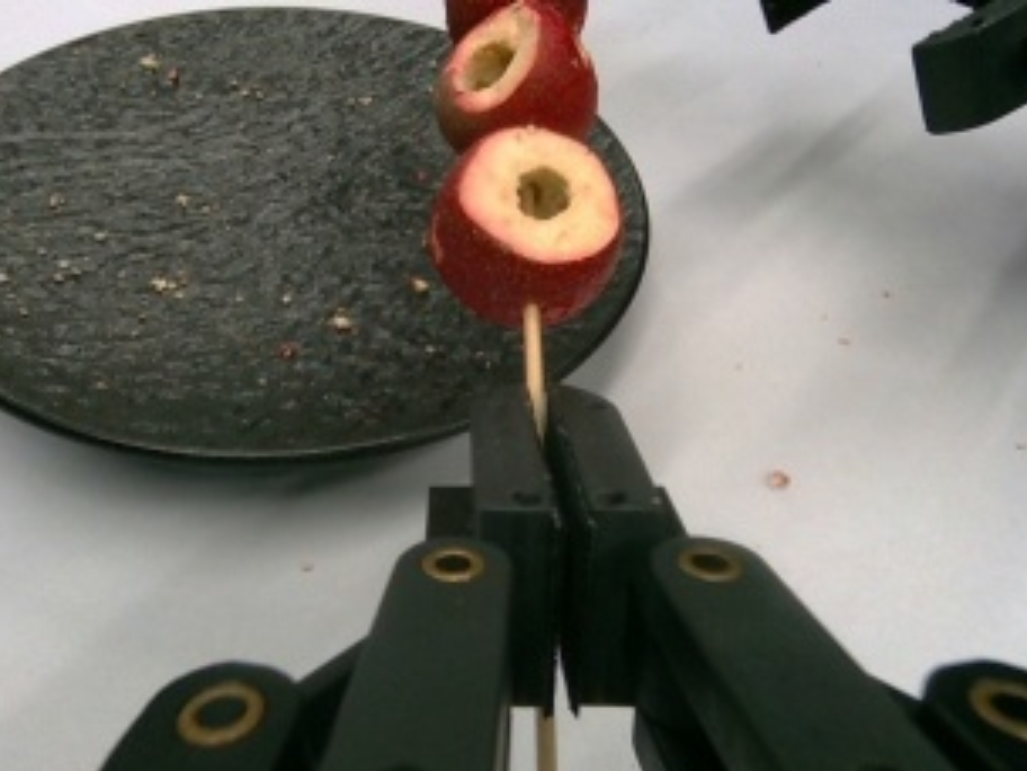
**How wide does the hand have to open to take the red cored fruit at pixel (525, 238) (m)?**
0.025 metres

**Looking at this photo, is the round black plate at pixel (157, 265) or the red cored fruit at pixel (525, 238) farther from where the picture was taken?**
the round black plate

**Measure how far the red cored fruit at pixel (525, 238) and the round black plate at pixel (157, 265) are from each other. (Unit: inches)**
5.6 inches

